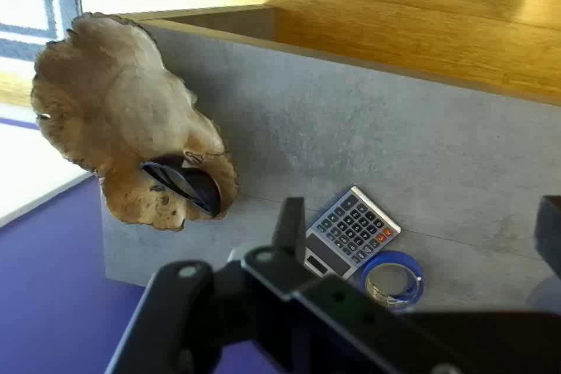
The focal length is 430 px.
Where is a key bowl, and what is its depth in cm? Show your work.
Position in the image: (130, 99)
Edge pixels: (63, 39), (195, 220)
Span in the image = √((195 - 63)² + (220 - 39)²) = 224 px
Actual span ≈ 29.3 cm
Distance from the camera = focal length · actual span / span in the image = 430 · 29.3 / 224 = 56.2 cm
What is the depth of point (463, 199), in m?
0.604
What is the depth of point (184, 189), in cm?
60.6
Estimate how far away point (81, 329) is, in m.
0.649
